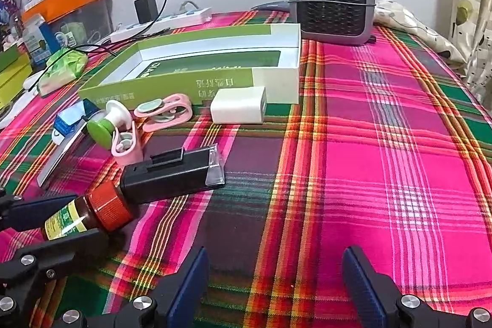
Operator: Turn this photo 90° to the right: does the red cap near [111, 210] end up below or above the white charger cube near [234, 105]?
(1) below (2) above
Robot: 2
Operator: For someone facing the lens head-on, which arm, right or left, would have to reach across their body to touch the pink-and-green plaid cloth near [387, 159]?
(1) left (2) right
Robot: 2
Operator: Suppose the robot wants the pink-and-green plaid cloth near [387, 159] to leave its view as fast as possible. Should it rotate the camera left or right?
(1) right (2) left
Robot: 2
Operator: Suppose the robot spins its wrist half a turn around the camera's viewing axis. Would the red cap near [111, 210] then appear left or right of the white charger cube near [234, 105]?
(1) right (2) left
Robot: 1
Operator: Calling sorted(objects, key=lambda o: o.y) on pixel coordinates with y pointing down, which is last, the red cap near [111, 210] or the white charger cube near [234, 105]?
(1) the white charger cube (2) the red cap
Robot: 2
